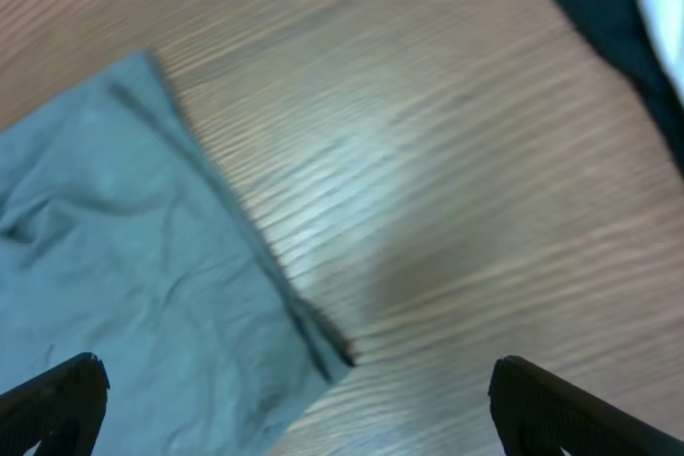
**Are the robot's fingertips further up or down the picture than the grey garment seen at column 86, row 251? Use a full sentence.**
In the picture, the robot's fingertips appear further down.

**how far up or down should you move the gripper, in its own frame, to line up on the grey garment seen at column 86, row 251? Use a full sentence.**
For the arm to point straight at the grey garment seen at column 86, row 251, its up/down shift in the end effector's frame is 74 millimeters down.

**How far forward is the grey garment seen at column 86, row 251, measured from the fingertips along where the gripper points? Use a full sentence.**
The grey garment lies ahead of the gripper tips, along the gripper axis, by 200 millimeters.

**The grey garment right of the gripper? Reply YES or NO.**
NO.

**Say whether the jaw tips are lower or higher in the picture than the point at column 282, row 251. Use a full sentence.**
The jaw tips are lower in the picture.

